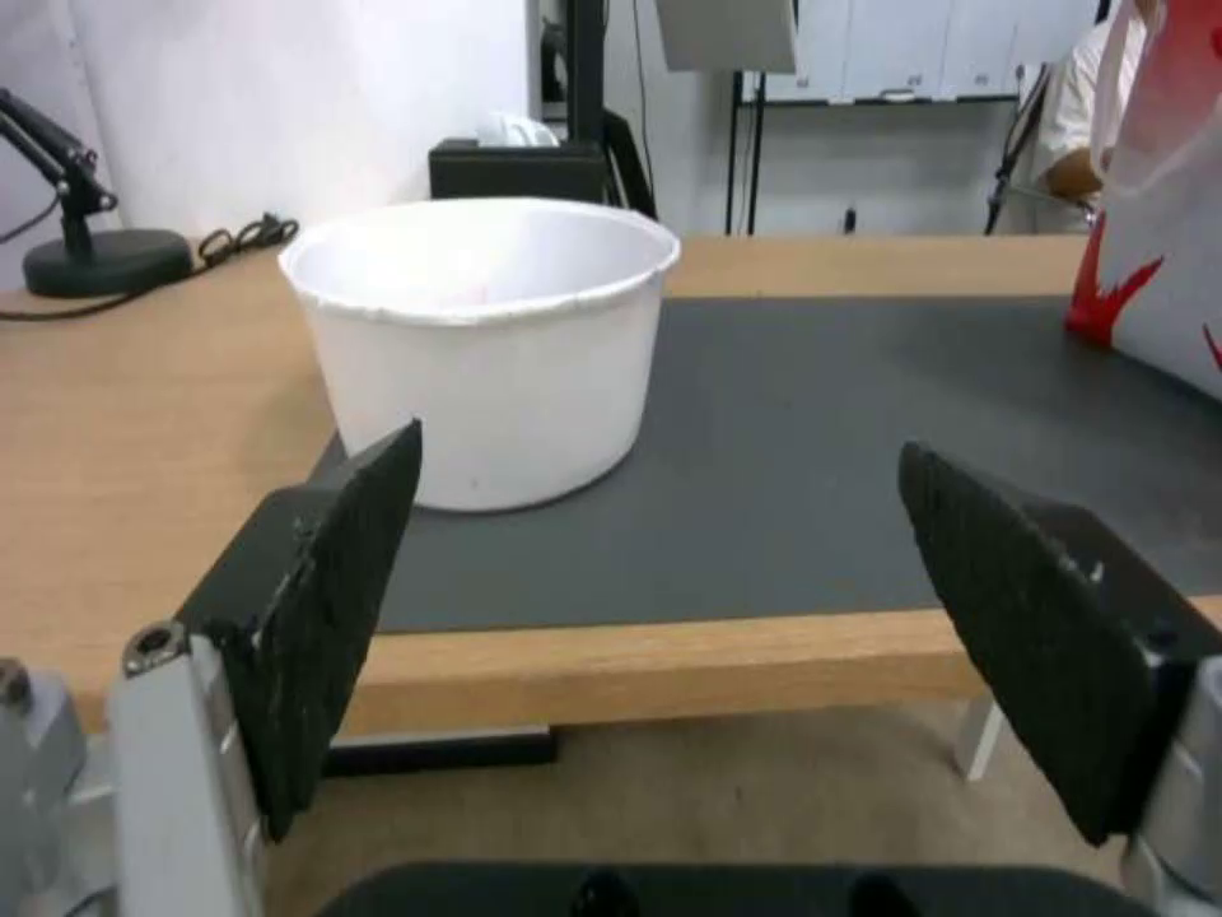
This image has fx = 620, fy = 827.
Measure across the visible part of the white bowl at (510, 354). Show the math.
Physical size ≈ 18.0 cm
Edge pixels: (317, 354), (651, 354)
Apparent size = 651 − 317 = 334 px
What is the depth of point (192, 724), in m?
0.067
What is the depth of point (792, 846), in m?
1.107
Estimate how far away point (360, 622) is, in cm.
10.3
